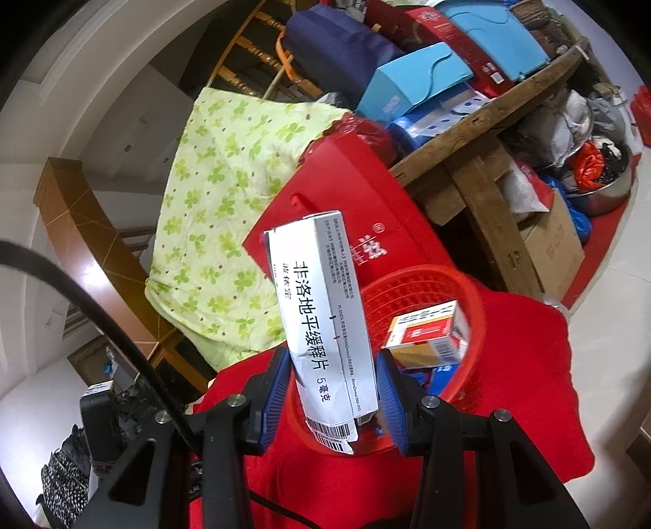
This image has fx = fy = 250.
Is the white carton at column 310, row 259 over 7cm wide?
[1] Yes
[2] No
2
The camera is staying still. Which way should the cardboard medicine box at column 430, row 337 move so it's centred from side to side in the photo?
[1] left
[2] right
1
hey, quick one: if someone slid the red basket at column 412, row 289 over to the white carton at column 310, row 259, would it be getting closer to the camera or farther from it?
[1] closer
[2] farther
1
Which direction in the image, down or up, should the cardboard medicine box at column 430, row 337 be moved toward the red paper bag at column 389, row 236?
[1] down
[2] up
2
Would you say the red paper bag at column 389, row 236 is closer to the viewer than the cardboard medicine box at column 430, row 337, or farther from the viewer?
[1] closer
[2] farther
2
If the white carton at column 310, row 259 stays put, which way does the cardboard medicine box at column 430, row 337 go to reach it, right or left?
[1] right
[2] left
2
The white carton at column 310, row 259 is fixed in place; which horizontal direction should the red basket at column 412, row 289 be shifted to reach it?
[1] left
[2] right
1
